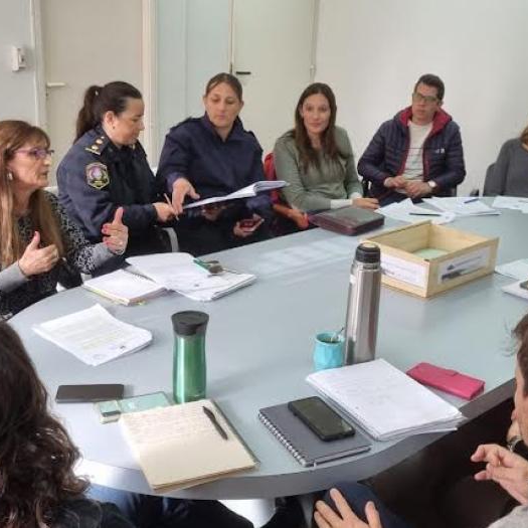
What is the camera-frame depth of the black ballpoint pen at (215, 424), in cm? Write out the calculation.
Opposite edges: (204, 406), (226, 440)
True span parallel to the image plane ≈ 8.1 cm
Apparent span = √((226 − 204)² + (440 − 406)²) = 40 px
Focal length ≈ 710 px
Depth = focal length × true span ÷ apparent span = 710 × 8.1 ÷ 40 = 143.8 cm
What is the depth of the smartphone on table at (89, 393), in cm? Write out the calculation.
Opposite edges: (55, 394), (125, 392)
True span parallel to the image plane ≈ 14.9 cm
Apparent span = √((125 − 55)² + (394 − 392)²) = 70 px
Depth = focal length × true span ÷ apparent span = 710 × 14.9 ÷ 70 = 151.1 cm
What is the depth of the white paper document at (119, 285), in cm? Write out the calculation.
Opposite edges: (82, 284), (165, 290)
True span parallel to the image plane ≈ 24.6 cm
Apparent span = √((165 − 82)² + (290 − 284)²) = 83 px
Depth = focal length × true span ÷ apparent span = 710 × 24.6 ÷ 83 = 210.4 cm
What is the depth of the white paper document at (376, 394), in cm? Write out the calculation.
Opposite edges: (306, 378), (464, 417)
True span parallel to the image plane ≈ 35.2 cm
Apparent span = √((464 − 306)² + (417 − 378)²) = 163 px
Depth = focal length × true span ÷ apparent span = 710 × 35.2 ÷ 163 = 153.3 cm
